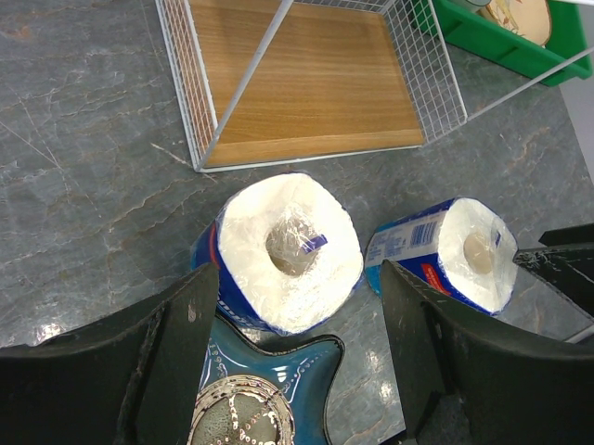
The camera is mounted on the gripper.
Does the blue-white paper towel roll at (x=281, y=241) lie closer than 6 centimetres to the tips of the claw? True or false?
Answer:
false
